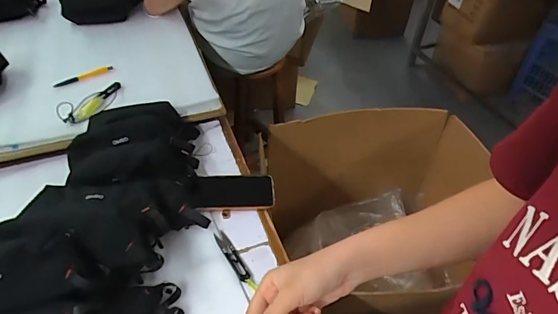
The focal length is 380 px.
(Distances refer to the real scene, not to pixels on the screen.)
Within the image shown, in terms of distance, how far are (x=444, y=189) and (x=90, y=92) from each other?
1.153 meters

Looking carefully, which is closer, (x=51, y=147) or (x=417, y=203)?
(x=51, y=147)

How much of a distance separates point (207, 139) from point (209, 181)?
127 millimetres

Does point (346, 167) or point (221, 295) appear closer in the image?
point (221, 295)

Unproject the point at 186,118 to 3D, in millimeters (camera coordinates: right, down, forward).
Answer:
(-191, -79, 799)

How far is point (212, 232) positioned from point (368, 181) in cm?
79.7

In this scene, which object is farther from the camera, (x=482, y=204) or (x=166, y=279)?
(x=166, y=279)

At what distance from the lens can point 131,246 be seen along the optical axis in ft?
1.736

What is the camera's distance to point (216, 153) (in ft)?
2.607

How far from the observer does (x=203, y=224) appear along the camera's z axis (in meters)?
0.653

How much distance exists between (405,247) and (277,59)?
3.240 feet

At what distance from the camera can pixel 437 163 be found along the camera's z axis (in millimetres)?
1307

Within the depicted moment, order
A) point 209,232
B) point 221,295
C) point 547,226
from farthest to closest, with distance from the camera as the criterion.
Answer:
point 209,232
point 221,295
point 547,226

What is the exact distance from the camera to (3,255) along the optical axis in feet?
1.545

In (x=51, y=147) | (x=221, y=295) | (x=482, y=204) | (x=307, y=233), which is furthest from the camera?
(x=307, y=233)

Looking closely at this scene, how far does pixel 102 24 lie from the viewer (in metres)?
1.068

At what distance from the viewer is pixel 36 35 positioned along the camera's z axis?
1.062 meters

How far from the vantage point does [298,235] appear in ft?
4.271

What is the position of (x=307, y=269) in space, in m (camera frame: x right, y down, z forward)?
(0.027, 0.108, 0.365)

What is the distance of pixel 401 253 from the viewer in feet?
1.227

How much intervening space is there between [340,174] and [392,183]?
205mm

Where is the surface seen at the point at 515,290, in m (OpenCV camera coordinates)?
(0.129, 0.073, 0.206)

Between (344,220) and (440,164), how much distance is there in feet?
1.284
